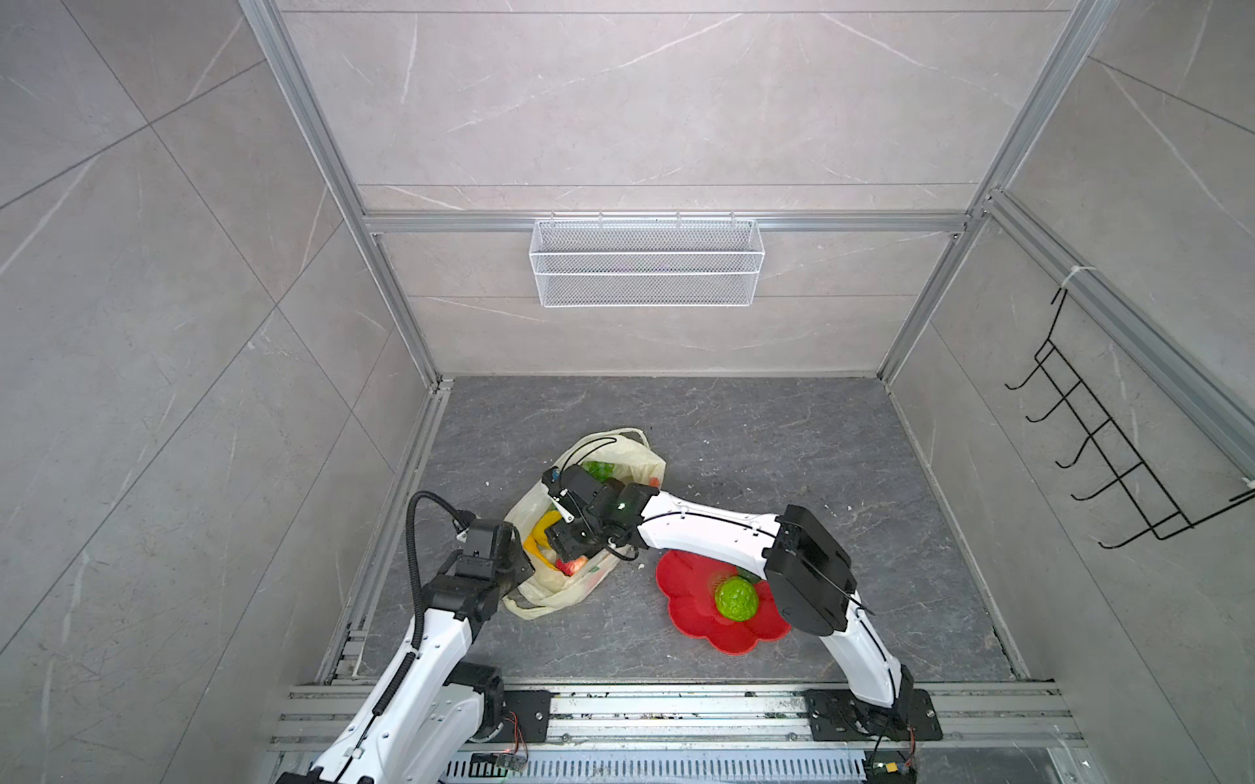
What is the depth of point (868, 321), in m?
1.144
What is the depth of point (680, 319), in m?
1.141
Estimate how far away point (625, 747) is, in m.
0.727
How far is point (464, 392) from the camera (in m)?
1.203
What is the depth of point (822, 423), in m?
1.143
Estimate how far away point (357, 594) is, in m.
0.926
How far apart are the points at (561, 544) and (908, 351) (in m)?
0.971
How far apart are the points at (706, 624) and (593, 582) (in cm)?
21.3
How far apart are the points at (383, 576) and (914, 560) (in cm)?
102.2
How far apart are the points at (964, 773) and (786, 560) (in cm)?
53.6
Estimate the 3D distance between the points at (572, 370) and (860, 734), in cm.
95.9
